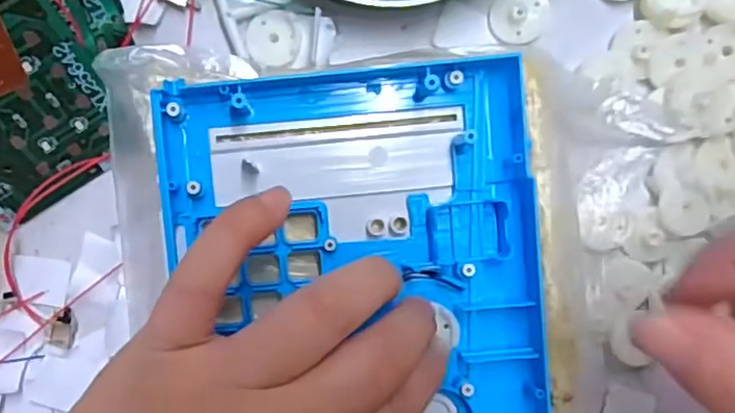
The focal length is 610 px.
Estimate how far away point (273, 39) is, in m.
0.248
